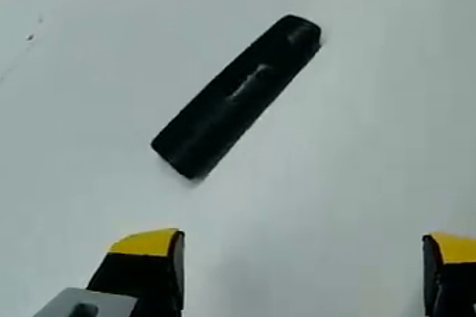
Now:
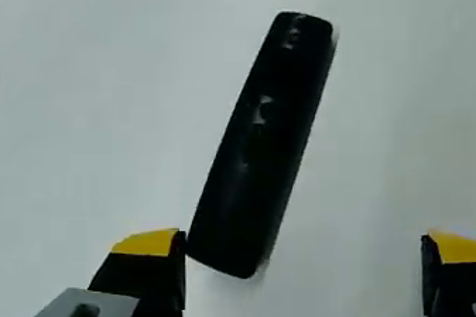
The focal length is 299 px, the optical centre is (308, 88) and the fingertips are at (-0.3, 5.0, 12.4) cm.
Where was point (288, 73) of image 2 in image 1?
[280, 53]
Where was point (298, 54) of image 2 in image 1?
[292, 43]
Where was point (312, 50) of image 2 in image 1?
[303, 43]
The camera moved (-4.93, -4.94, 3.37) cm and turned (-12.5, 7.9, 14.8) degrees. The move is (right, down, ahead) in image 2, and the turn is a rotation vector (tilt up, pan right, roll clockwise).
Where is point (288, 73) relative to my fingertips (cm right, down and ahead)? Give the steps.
Same point in image 1: (280, 53)
Lens distortion: small
Corrected for the turn = (280, 53) rotated by (12.5, -7.9, -14.8) degrees = (218, -2)
Parallax in y = -2 - 73 = -75 px
Pixels from centre = -2 - 88 = -90 px
Depth = (focal length * move down - pixels from centre * move ahead) / parallax = (299 * (-4.94) - (-90) * 3.37) / (-75) = (-1477.06 - (-303.3)) / (-75) = -1173.76 / (-75) = 15.7 cm
Right of the camera = (x - centre x) * depth / focal length = (288 - 308) * 15.7 / 299 = -1.1 cm
Down from the camera = (y - centre y) * depth / focal length = (73 - 88) * 15.7 / 299 = -0.8 cm
Offset = (right, down, depth) - fingertips = (-1.1, -0.8, 15.7) - (-0.3, 5.0, 12.4) = (-0.8, -5.8, 3.3) cm
Is that point where the fingertips would close? no
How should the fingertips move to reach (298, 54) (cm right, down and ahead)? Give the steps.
Same point in image 1: (292, 43)
Lens distortion: small
Corrected for the turn = (292, 43) rotated by (12.5, -7.9, -14.8) degrees = (227, -16)
Parallax in x = 227 - 298 = -71 px
Pixels from centre = 227 - 308 = -81 px
Depth = (focal length * move right - pixels from centre * move ahead) / parallax = (299 * (-4.93) - (-81) * 3.37) / (-71) = (-1474.07 - (-272.97)) / (-71) = -1201.1 / (-71) = 16.9 cm
Right of the camera = (x - centre x) * depth / focal length = (298 - 308) * 16.9 / 299 = -0.6 cm
Down from the camera = (y - centre y) * depth / focal length = (54 - 88) * 16.9 / 299 = -1.9 cm
Offset = (right, down, depth) - fingertips = (-0.6, -1.9, 16.9) - (-0.3, 5.0, 12.4) = (-0.3, -6.9, 4.5) cm
Is that point where the fingertips would close? no
